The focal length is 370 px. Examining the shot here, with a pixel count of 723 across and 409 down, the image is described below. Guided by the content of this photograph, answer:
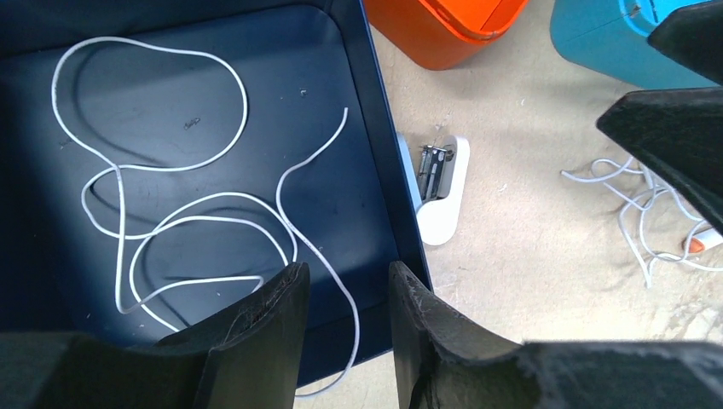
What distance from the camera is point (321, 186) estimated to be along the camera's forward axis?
218 millimetres

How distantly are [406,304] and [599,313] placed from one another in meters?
0.255

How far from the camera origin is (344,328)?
8.40 inches

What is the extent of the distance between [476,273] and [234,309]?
0.637 ft

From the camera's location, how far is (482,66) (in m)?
0.236

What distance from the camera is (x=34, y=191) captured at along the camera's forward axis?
0.606 ft

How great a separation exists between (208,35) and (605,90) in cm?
26.4

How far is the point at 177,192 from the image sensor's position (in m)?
0.201

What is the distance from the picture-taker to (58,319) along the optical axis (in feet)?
0.599

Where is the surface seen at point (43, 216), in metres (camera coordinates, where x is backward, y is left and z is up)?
(-0.187, 0.167, -0.005)

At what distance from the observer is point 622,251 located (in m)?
0.279

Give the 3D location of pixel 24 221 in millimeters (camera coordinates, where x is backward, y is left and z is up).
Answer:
(-181, 171, -7)

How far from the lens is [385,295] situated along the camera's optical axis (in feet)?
0.769

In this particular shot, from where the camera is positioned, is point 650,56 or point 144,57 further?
point 650,56

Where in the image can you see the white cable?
[170, 169]

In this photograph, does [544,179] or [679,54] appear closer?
[679,54]

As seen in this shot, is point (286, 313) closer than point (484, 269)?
Yes

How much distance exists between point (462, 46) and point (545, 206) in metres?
0.134
